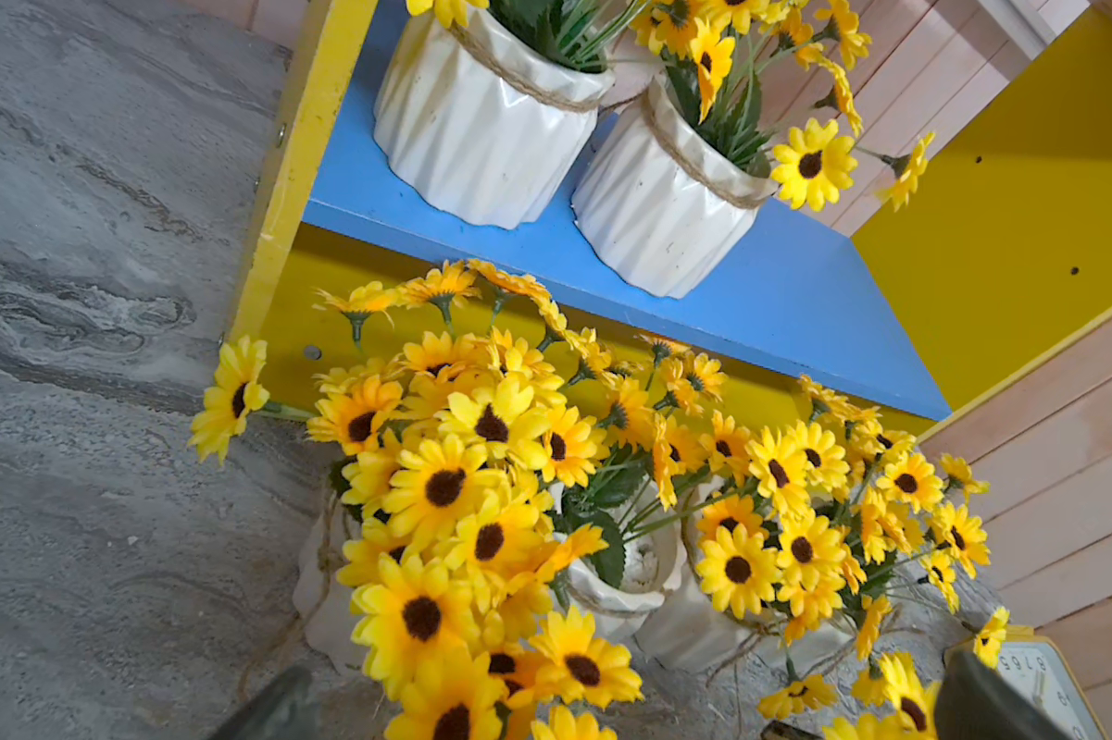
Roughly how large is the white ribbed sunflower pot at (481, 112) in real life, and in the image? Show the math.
Actual size ~ 7.7 cm
Opposite edges: (435, 205), (518, 40)
Size in pixels = sqrt((518 - 435)**2 + (205 - 40)**2) = 185 px
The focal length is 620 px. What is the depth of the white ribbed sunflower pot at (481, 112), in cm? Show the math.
Distance from the camera = focal length * actual size / size in pixels = 620 * 7.7 / 185 = 25.8 cm
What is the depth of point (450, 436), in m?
0.19
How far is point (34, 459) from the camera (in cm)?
26.1
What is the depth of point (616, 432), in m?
0.31
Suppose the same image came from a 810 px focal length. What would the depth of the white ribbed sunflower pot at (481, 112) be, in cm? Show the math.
Distance from the camera = focal length * actual size / size in pixels = 810 * 7.7 / 185 = 33.7 cm
